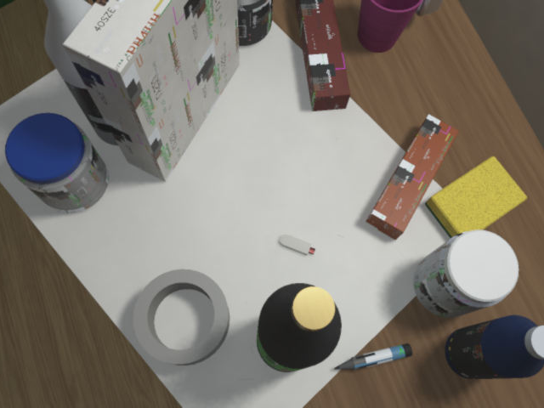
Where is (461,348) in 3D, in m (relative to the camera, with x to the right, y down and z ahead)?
(0.218, 0.167, 0.622)

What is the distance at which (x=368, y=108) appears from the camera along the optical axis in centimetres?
77.8

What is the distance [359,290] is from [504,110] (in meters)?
0.348

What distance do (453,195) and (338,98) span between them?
0.661 feet

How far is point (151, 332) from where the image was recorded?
632 mm

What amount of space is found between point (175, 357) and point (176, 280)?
0.087m

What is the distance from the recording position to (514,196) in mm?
712

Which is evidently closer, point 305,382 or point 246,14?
point 305,382

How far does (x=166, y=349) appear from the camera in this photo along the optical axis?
24.39 inches

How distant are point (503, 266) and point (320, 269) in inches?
8.79

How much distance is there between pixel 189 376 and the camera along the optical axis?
65.7cm

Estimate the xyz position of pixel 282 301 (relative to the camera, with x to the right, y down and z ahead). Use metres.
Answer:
(0.009, 0.084, 0.471)

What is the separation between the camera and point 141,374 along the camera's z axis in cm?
148.8

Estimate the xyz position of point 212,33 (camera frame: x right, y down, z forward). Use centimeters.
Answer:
(-6.9, -19.6, 63.3)

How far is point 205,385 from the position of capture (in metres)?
0.655

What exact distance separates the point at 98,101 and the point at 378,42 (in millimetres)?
409

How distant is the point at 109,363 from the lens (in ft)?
4.901

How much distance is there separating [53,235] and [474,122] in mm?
594

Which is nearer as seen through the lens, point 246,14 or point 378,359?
point 378,359

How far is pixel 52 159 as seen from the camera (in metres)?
0.614
